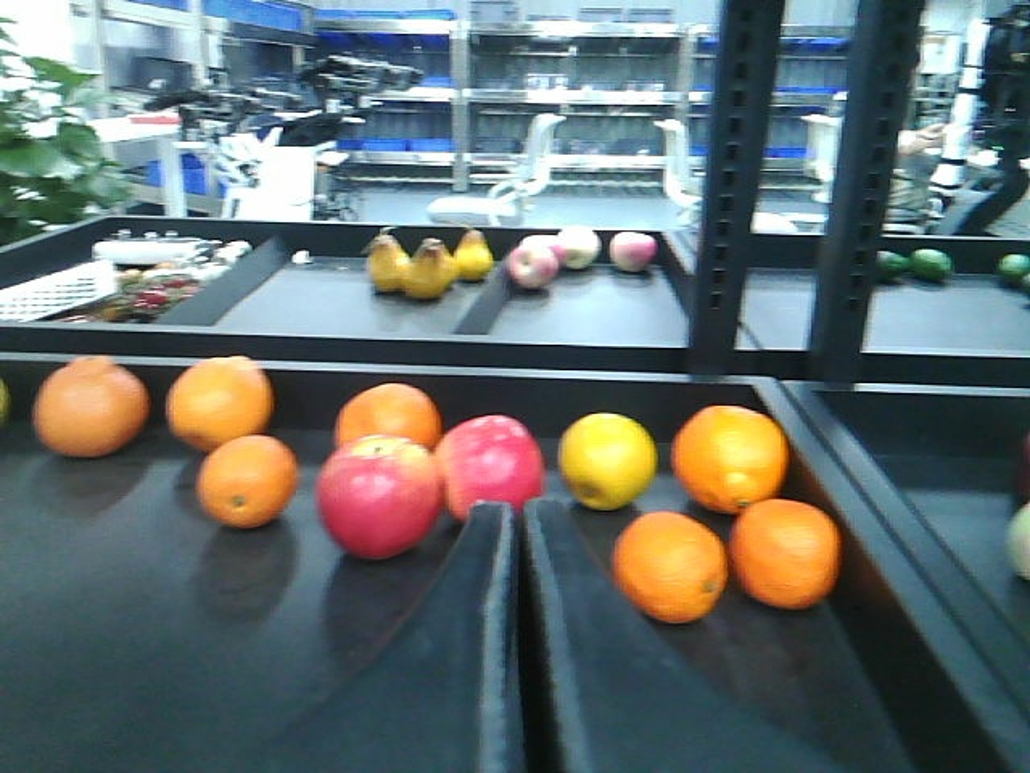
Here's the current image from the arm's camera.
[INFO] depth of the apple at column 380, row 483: 593 mm
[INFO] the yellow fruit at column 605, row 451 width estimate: 84 mm
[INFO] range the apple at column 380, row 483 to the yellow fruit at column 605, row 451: 194 mm
